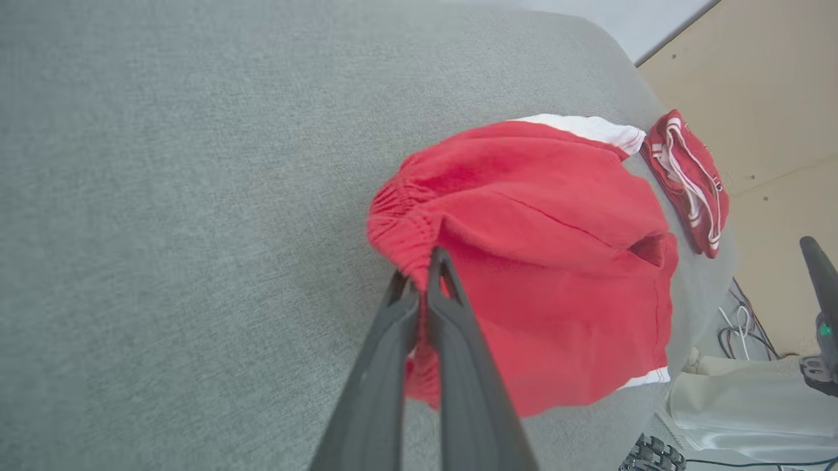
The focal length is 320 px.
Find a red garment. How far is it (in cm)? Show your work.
Location: (676, 154)
Edge pixels: (658, 121), (720, 234)
Apparent size = sqrt((720 - 658)^2 + (234 - 121)^2) = 129 px
True size: about 15.8 cm
Distance = focal length * true size / apparent size = 320 * 15.8 / 129 = 39.2 cm
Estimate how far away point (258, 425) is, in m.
0.142
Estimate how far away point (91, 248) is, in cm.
13.8
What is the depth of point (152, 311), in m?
0.139
